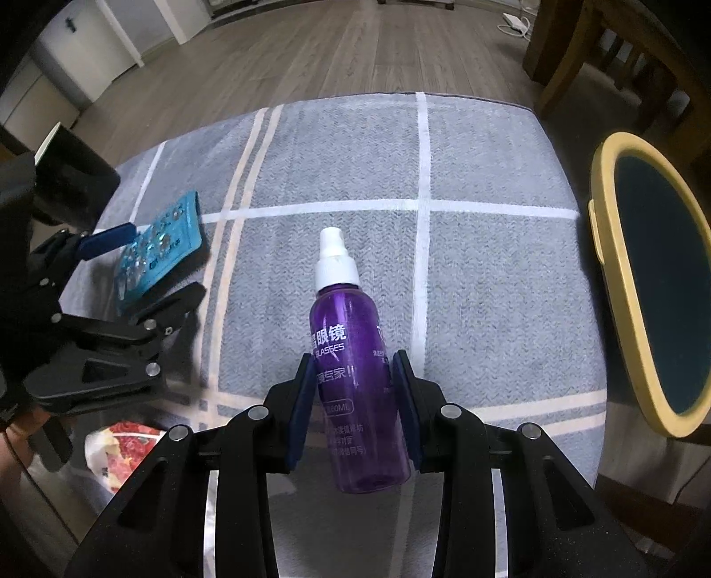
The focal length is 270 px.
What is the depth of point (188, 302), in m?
0.142
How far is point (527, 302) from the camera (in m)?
0.130
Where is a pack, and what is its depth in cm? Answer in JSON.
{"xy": [156, 249], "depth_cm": 15.5}
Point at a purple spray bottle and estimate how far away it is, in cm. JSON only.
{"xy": [351, 369], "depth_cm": 10.2}
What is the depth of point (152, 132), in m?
0.571
